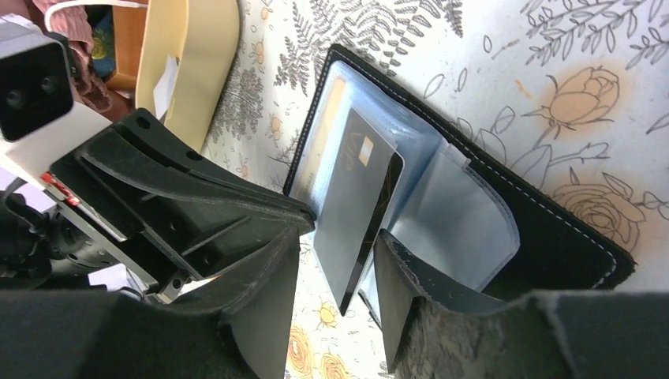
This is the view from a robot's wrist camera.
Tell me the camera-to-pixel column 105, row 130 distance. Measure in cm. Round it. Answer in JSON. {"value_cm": 18}
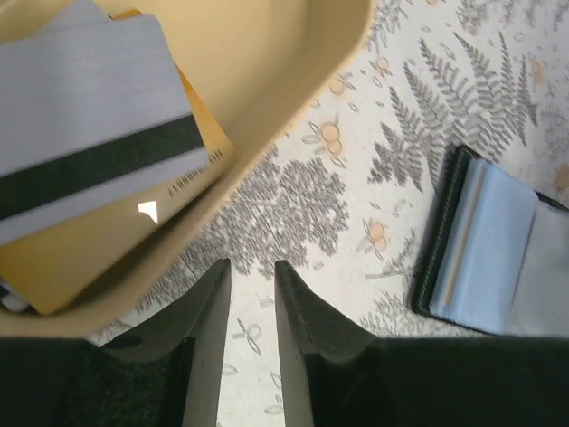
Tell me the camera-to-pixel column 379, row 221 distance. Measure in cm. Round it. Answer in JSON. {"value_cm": 22}
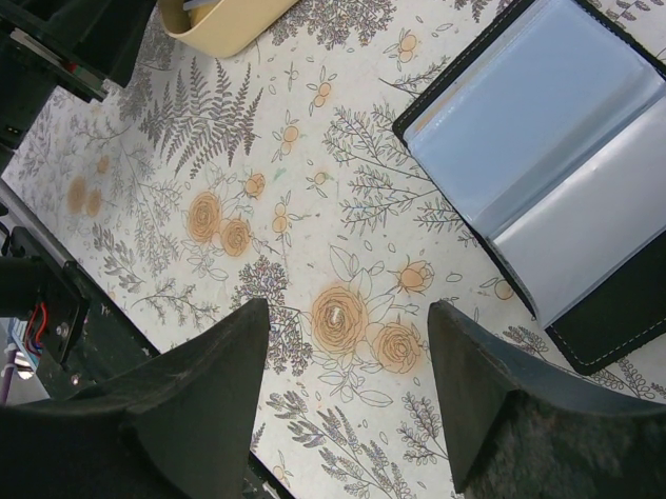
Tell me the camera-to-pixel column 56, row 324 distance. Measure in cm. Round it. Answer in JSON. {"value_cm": 45}
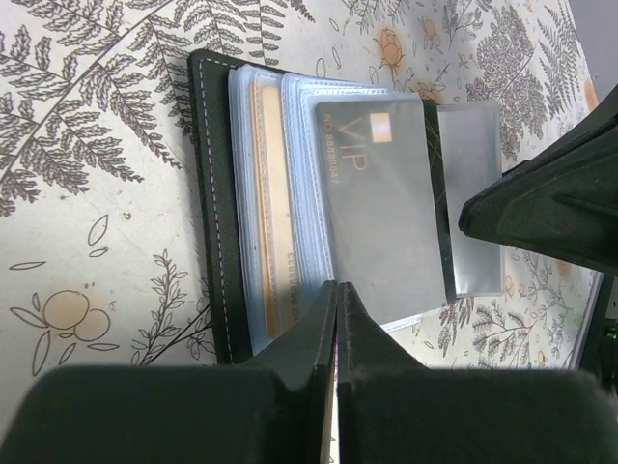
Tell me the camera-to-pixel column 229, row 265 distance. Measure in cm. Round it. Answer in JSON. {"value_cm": 13}
